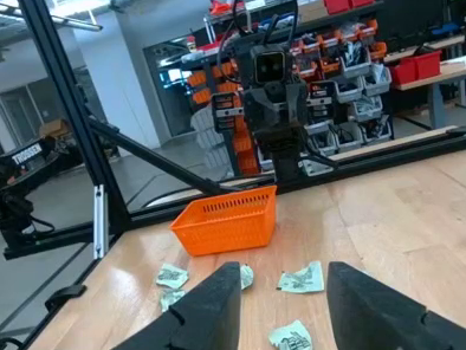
lateral delta fingertips to the orange tray at (x=226, y=222)
Round it.
Answer:
left by 4 centimeters
How much approach distance remains between the fingertips and the orange tray at (x=226, y=222)? Round it.
Answer:
40 centimeters
